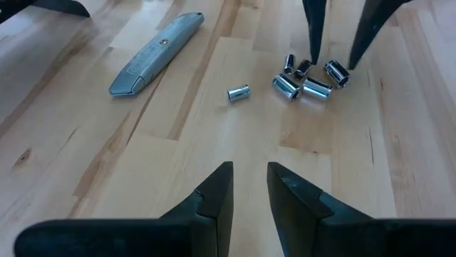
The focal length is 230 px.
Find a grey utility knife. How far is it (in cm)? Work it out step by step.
Pixel: (154, 56)
Edge pixels: (147, 45), (167, 64)
Span in the image = √((167 − 147)² + (64 − 45)²) = 28 px
Actual span ≈ 3.1 cm
Depth = focal length × actual span / span in the image = 230 × 3.1 / 28 = 25.5 cm
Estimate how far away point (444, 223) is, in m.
0.04
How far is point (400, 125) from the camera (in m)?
0.21
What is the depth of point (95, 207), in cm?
17.4
